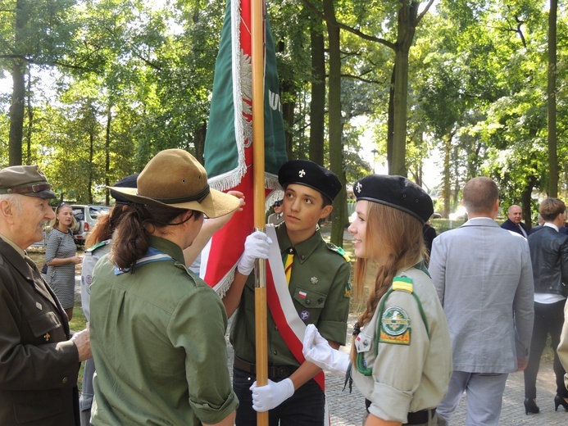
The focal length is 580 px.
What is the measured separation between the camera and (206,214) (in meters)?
2.17

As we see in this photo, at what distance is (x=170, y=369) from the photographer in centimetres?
197

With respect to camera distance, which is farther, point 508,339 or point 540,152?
point 540,152

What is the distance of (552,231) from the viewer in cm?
654

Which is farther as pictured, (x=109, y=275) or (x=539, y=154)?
(x=539, y=154)

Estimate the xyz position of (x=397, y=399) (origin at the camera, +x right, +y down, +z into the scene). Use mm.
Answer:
(404, 667, 2064)

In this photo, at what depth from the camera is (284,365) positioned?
323cm

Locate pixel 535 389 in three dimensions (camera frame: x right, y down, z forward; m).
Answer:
(2.68, 1.88, 6.16)

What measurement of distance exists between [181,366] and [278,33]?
14.7 meters

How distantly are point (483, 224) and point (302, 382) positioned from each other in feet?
6.70

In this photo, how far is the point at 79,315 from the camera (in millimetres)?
10320

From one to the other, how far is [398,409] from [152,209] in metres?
1.15

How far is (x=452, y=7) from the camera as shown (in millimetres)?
14445

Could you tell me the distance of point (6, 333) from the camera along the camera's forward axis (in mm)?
2486

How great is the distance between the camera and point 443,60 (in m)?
23.7

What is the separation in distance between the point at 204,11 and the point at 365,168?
24.7m

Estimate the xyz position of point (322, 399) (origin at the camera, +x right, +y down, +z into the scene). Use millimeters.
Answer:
(219, 1061, 3285)

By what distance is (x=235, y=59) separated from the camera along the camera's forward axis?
10.7ft

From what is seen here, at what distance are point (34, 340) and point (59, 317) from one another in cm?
25

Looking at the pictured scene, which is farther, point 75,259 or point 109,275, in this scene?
point 75,259

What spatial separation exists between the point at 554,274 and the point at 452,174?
56261 mm

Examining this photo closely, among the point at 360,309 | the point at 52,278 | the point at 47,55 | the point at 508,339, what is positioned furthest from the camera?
the point at 47,55

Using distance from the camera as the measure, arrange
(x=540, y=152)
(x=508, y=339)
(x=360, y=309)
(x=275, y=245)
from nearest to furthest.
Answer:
(x=360, y=309) < (x=275, y=245) < (x=508, y=339) < (x=540, y=152)
